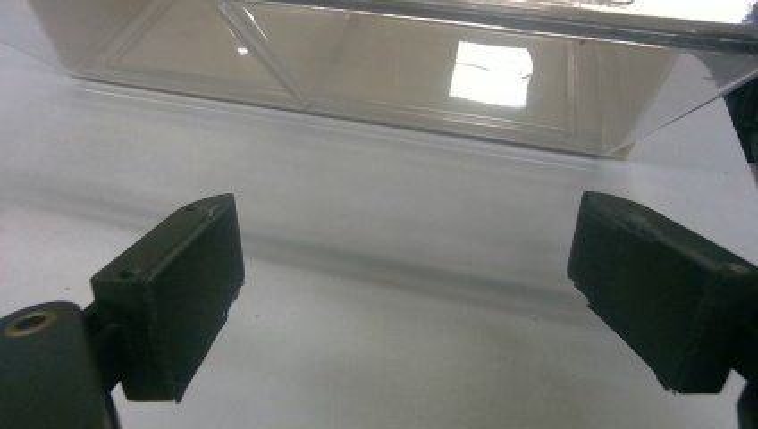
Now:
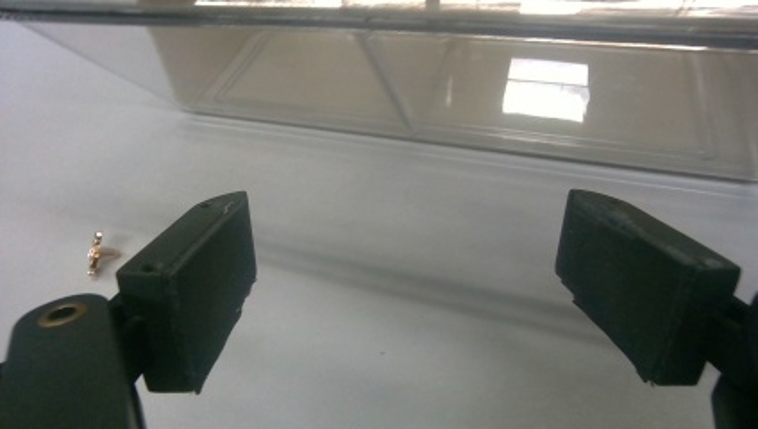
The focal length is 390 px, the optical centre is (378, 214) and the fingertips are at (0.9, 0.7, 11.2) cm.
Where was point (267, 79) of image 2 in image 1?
[163, 47]
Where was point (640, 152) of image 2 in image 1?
[514, 129]
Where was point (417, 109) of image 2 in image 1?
[312, 83]
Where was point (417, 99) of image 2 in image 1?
[312, 72]
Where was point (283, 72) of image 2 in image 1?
[179, 40]
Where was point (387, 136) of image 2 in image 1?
[280, 108]
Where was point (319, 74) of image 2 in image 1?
[216, 43]
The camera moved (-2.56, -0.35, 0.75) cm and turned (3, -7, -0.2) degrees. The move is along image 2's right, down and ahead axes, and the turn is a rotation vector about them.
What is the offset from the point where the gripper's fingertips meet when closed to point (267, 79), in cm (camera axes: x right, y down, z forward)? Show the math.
Match in image 1: (163, 47)
Lens distortion: small
With the camera's turn undone = (163, 47) rotated by (-3, 7, 0.2) degrees = (225, 79)
Disparity in x = 225 - 267 = -42 px
Pixels from centre = 225 - 378 = -153 px
Depth = (focal length · move right - pixels from centre · move ahead) / disparity = (390 · (-2.56) - (-153) · 0.75) / (-42) = (-998.4 - (-114.75)) / (-42) = -883.65 / (-42) = 21.0 cm
Right of the camera = (x - centre x) · depth / focal length = (267 - 378) · 21.0 / 390 = -6.0 cm
Down from the camera = (y - centre y) · depth / focal length = (79 - 214) · 21.0 / 390 = -7.3 cm
Offset = (right, down, depth) - fingertips = (-6.0, -7.3, 21.0) - (0.9, 0.7, 11.2) = (-6.9, -8.0, 9.8) cm
Is that point where the fingertips would close? no
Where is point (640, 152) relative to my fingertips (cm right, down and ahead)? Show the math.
Match in image 1: (514, 129)
Lens distortion: small
With the camera's turn undone = (514, 129) rotated by (-3, 7, 0.2) degrees = (569, 147)
Disparity in x = 569 - 640 = -71 px
Pixels from centre = 569 - 378 = 191 px
Depth = (focal length · move right - pixels from centre · move ahead) / disparity = (390 · (-2.56) - 191 · 0.75) / (-71) = (-998.4 - 143.25) / (-71) = -1141.65 / (-71) = 16.1 cm
Right of the camera ≈ 11.0 cm
Down from the camera ≈ -2.6 cm
Offset = (right, down, depth) - fingertips = (11.0, -2.6, 16.1) - (0.9, 0.7, 11.2) = (10.1, -3.3, 4.9) cm
Is that point where the fingertips would close? no
